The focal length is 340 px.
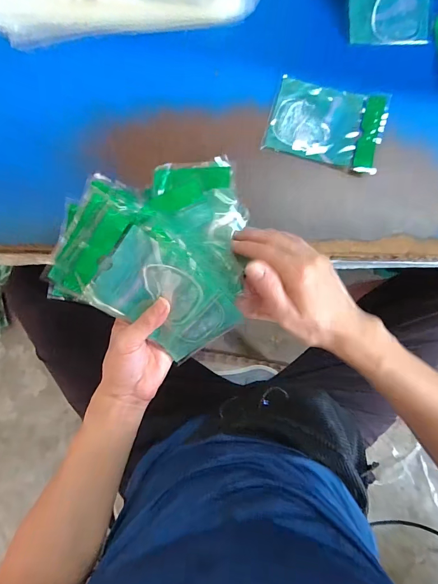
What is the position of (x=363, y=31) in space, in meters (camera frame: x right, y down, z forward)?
(0.187, -0.338, 0.437)

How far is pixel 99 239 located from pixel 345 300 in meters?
0.248

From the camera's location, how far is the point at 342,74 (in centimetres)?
42.8

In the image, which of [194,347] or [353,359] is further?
[194,347]

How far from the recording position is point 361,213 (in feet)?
1.327

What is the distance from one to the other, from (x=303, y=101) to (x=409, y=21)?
181 millimetres

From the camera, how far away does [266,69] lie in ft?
1.375

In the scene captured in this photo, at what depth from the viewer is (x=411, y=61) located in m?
0.435

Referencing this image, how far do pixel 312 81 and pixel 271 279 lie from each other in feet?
0.936

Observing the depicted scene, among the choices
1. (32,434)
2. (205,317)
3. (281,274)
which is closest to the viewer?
(281,274)

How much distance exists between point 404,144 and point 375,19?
177 millimetres

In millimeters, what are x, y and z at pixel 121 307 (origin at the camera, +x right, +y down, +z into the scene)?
(-105, 17, 362)

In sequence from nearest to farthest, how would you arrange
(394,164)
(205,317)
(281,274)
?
(281,274) < (205,317) < (394,164)

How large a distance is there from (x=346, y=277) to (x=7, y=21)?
0.809 meters

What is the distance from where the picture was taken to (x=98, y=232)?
1.048 ft

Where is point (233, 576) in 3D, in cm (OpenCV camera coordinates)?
(1.2, 22.7, 26.9)

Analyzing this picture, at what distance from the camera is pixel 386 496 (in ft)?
3.486

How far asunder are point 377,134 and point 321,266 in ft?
0.695

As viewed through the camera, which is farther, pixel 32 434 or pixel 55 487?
pixel 32 434

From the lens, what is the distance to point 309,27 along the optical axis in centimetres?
42.8

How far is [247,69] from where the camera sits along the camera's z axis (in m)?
0.420

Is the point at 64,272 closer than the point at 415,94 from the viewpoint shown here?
Yes

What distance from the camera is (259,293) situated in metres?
0.317
